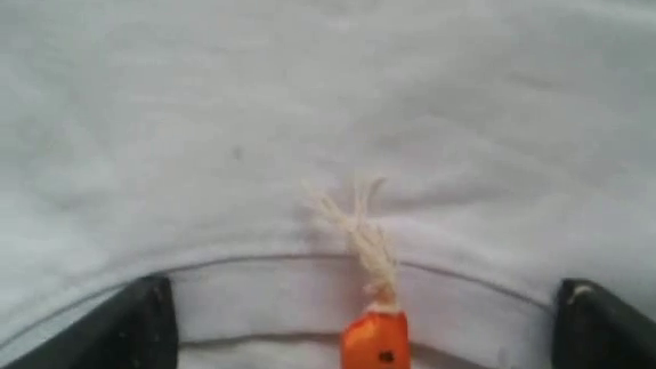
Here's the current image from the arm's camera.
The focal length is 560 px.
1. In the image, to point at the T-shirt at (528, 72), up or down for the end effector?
Nudge it up.
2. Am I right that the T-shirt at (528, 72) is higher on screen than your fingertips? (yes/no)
Yes.
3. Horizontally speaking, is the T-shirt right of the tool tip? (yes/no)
yes
